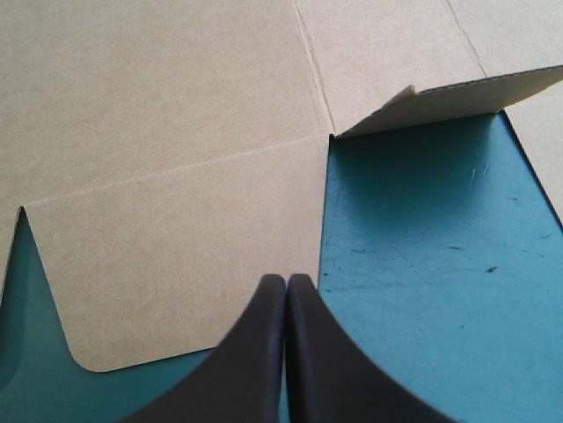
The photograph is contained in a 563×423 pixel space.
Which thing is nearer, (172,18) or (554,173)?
(554,173)

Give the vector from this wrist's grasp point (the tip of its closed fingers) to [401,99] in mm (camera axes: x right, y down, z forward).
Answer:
(45, -68, 46)

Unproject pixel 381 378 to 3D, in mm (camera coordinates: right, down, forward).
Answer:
(17, 31, 72)

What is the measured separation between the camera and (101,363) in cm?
21.2

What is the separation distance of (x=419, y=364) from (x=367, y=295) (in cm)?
3.7

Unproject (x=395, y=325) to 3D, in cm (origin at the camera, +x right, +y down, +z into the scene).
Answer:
(5.4, 6.4, 20.7)

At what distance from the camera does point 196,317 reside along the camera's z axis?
216 mm

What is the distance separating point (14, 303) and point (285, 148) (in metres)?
0.167

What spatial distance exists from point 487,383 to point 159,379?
0.488ft

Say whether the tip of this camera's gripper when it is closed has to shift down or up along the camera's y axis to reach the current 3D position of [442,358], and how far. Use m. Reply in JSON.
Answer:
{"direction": "down", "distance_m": 0.044}

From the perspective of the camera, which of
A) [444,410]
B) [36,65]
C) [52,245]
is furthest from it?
[36,65]

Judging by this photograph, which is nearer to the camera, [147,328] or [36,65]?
[147,328]

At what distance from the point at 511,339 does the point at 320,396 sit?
171mm

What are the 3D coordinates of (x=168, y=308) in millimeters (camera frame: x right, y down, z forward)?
(-56, 59, 220)

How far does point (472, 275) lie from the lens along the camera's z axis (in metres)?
0.214

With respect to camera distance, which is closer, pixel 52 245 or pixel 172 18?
pixel 52 245

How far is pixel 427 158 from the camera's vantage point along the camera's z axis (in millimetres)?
243

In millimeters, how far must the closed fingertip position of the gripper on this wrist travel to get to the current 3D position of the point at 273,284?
16

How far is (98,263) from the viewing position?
0.767 ft

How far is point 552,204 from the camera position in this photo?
0.224 m

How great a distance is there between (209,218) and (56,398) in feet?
0.365

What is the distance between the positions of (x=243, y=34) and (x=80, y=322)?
7.91 inches

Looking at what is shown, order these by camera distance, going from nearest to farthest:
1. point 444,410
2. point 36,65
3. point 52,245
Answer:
point 444,410
point 52,245
point 36,65

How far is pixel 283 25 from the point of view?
0.965 feet

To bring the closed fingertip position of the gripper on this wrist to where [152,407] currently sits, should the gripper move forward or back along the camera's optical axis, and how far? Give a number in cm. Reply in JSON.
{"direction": "back", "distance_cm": 6.1}

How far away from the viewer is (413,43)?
0.277 m

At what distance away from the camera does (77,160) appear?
0.865 feet
